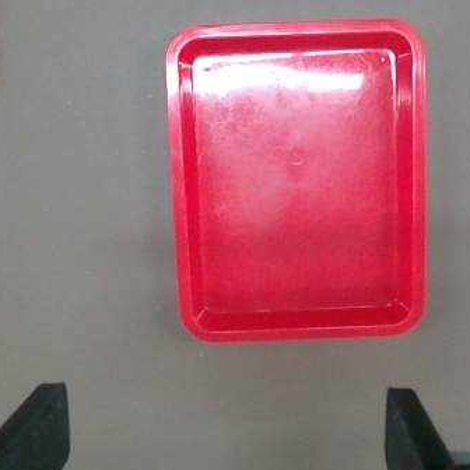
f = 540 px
[request] What is the lateral distance, with direction, from the gripper tips to the red tray at (297, 119)? Reply in plain English.
[reply] About 46 millimetres right, I think.
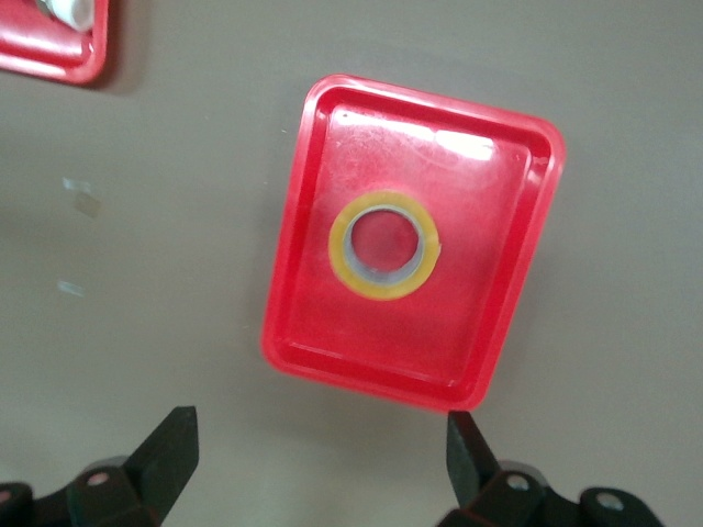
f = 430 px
[request] What is the lateral distance, with direction, from the gripper tips to the red tray at (401, 169)? Reply in plain English.
[reply] About 65 millimetres right, I think.
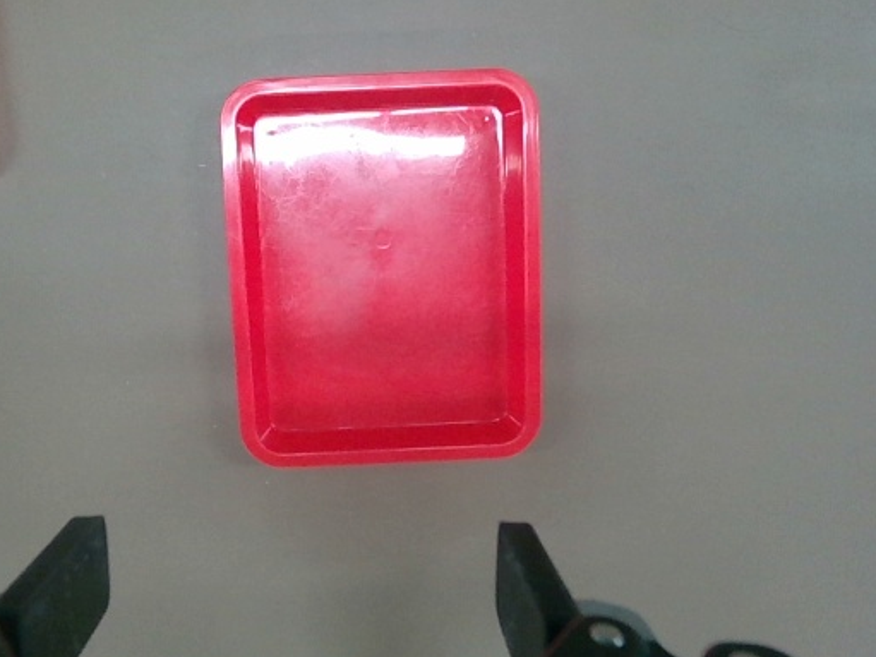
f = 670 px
[request] What is the lateral distance, with direction, from the gripper tips to the red tray at (384, 189)? Reply in plain English.
[reply] About 43 millimetres right, I think.
